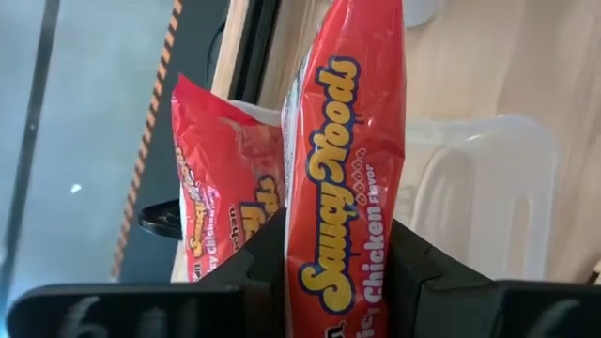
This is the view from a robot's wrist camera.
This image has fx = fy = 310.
In this image, the depth of the point at (527, 159) is roughly 22.0 centimeters.
The z-distance from the camera to the point at (101, 220) is 130.1 centimeters.
Of the point at (342, 197) and the point at (556, 207), the more remote from the camera is the point at (556, 207).
The real-world distance between the point at (556, 207) and the point at (342, 197) is approximately 23.0 centimeters.
From where the picture was taken, the point at (528, 67) is about 21.9 centimeters away.
Of the point at (273, 104) and the point at (14, 265), the more remote from the camera is the point at (14, 265).
